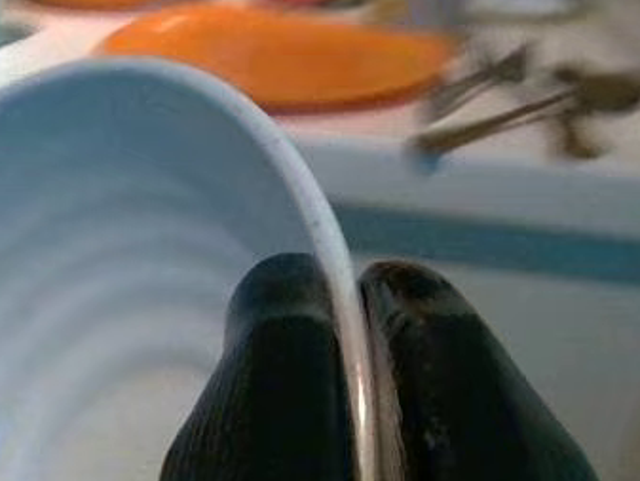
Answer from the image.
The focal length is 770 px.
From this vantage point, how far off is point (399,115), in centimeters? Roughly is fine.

43 cm

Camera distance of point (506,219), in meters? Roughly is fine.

0.40 m

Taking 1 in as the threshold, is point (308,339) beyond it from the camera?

Yes

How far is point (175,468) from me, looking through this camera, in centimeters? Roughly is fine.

7 cm

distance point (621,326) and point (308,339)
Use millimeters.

396 mm

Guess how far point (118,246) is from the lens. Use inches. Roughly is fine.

6 in

